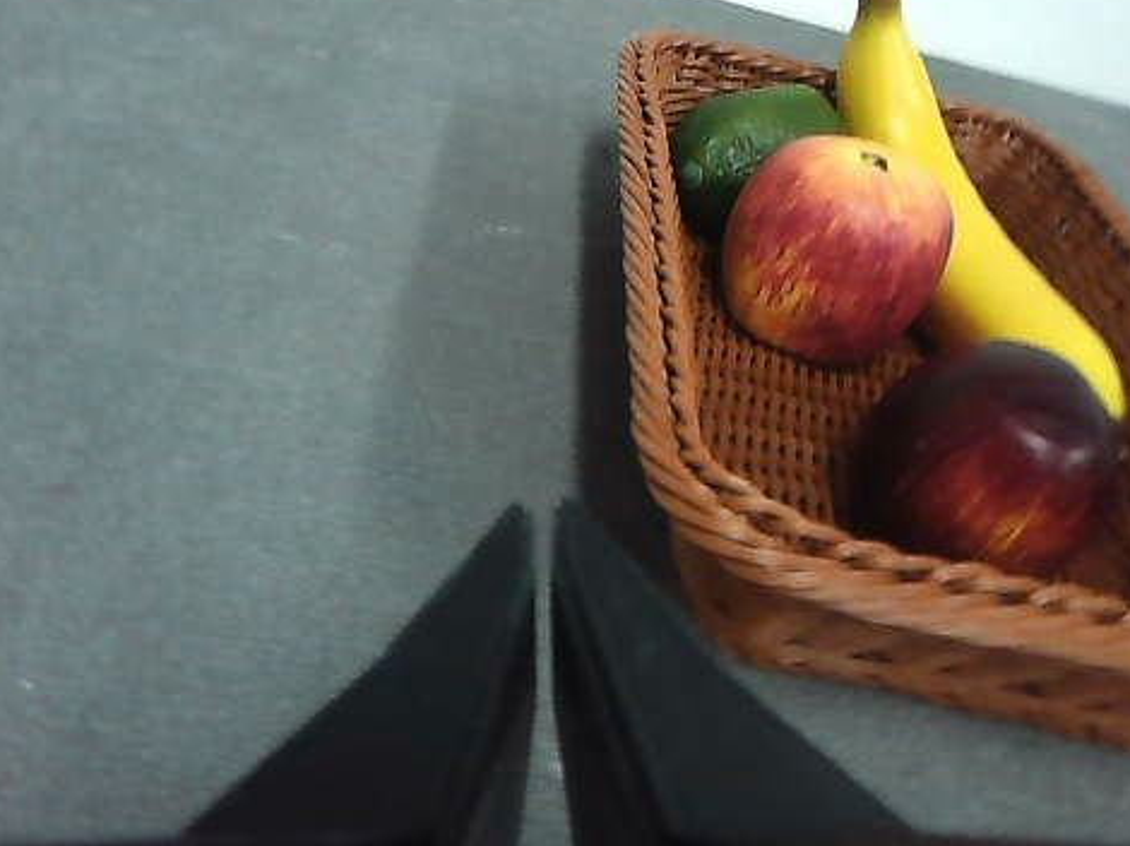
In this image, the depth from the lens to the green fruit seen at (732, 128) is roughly 15.5 in.
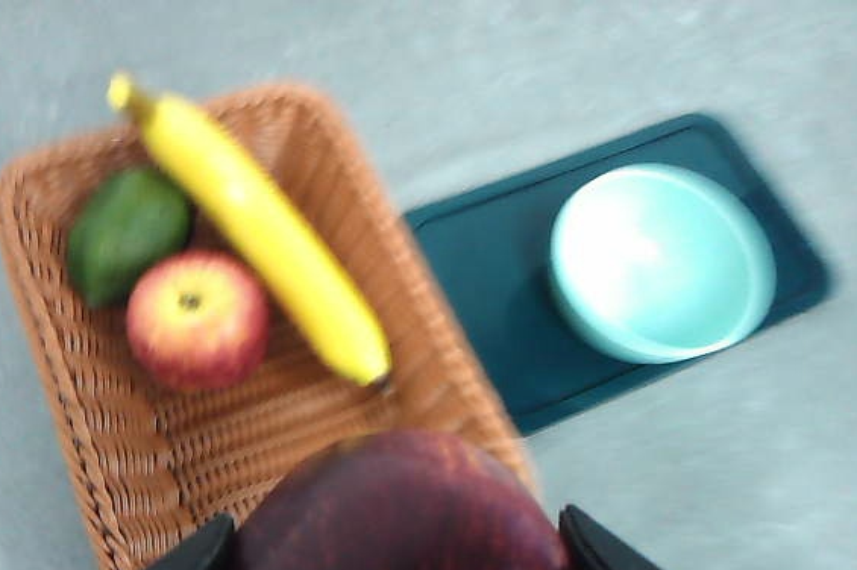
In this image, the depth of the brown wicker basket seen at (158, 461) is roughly 14.2 in.
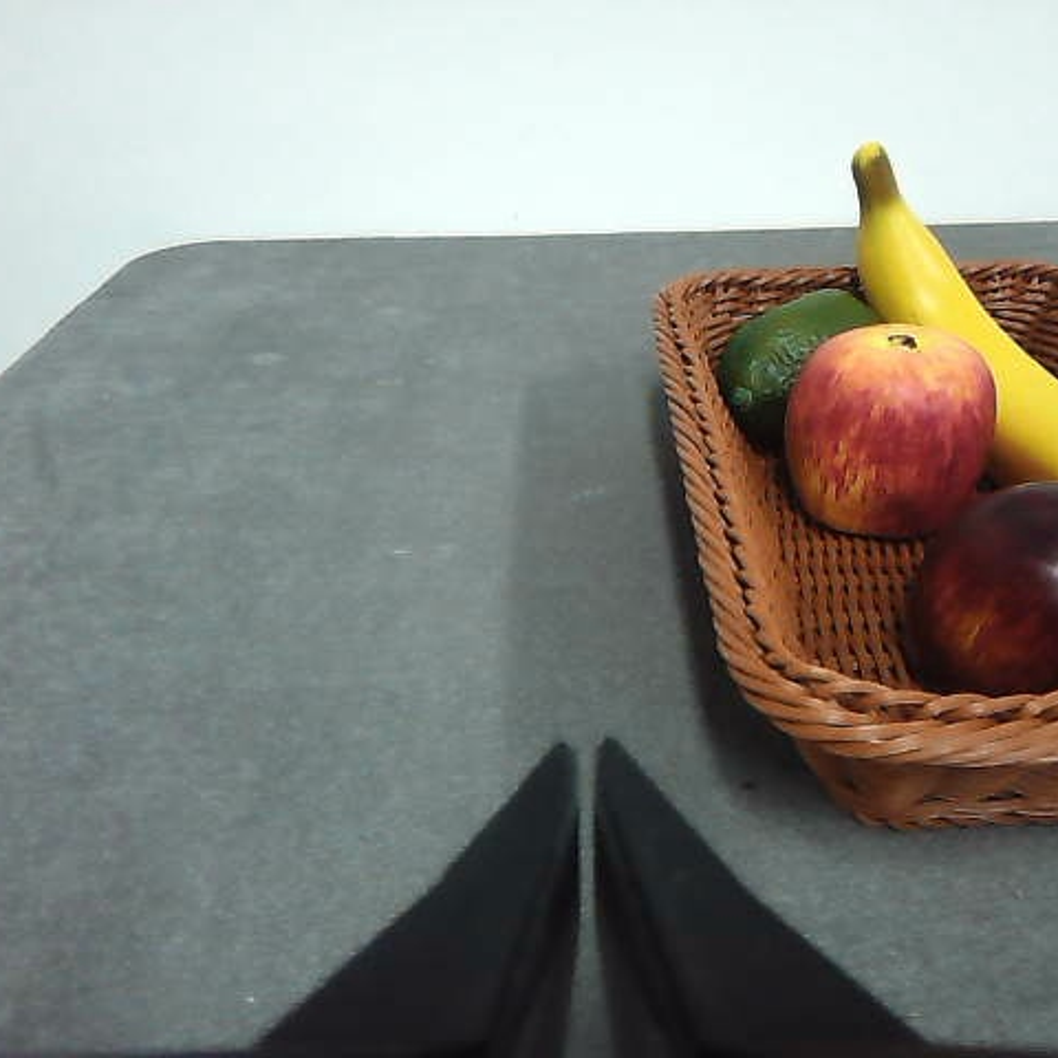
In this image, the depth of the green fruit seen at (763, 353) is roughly 15.2 in.
